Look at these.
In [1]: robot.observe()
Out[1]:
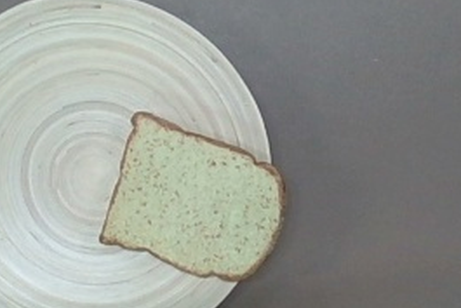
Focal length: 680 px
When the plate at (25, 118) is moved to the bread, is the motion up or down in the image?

down

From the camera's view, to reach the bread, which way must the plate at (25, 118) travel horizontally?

right

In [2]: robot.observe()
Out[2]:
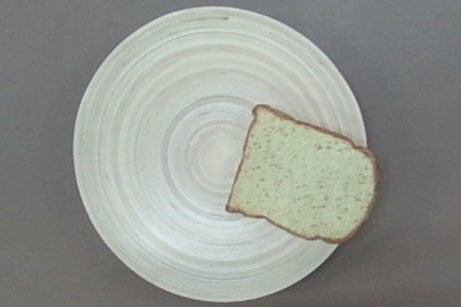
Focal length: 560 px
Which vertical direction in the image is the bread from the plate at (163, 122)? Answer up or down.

down

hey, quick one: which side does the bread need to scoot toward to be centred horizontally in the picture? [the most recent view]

left

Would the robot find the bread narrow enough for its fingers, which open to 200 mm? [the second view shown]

yes

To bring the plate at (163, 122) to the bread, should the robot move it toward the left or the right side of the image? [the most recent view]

right

